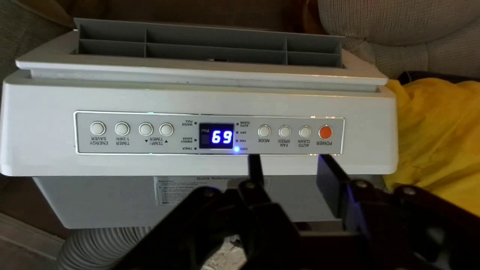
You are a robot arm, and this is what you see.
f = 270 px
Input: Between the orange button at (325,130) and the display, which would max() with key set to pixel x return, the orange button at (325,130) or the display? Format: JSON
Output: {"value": "the orange button"}
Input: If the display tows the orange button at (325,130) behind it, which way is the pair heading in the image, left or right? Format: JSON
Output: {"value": "left"}
